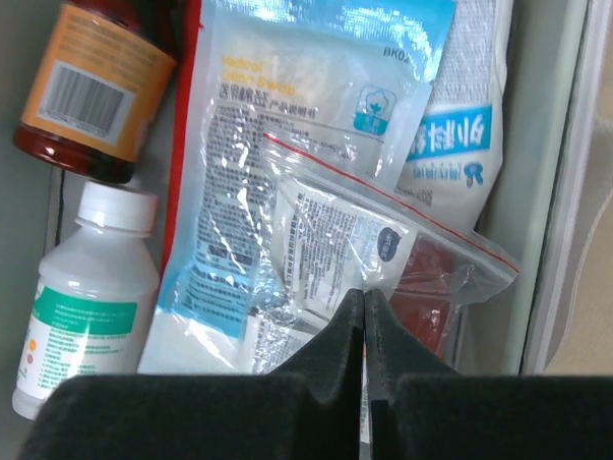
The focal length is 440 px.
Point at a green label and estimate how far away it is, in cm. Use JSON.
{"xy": [74, 314], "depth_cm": 17.4}
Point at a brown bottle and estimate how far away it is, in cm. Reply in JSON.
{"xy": [111, 55], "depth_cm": 16.8}
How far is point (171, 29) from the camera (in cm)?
18.2
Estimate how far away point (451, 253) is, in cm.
14.8
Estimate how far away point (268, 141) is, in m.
0.169
